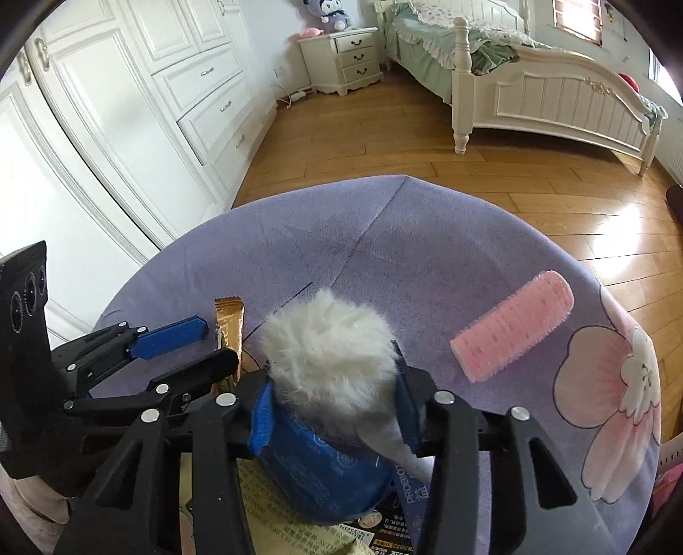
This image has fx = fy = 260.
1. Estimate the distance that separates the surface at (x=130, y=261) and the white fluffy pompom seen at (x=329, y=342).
0.735m
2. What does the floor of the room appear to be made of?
It appears to be made of wooden planks.
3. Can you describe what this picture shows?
A black gripper holds a fluffy white item above a round table with a purple cloth, a pink hair roller and some packages, in a bedroom with white furniture.
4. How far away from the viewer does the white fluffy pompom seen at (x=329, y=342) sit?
0.103m
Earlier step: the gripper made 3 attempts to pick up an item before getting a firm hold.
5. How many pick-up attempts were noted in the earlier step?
3 attempts
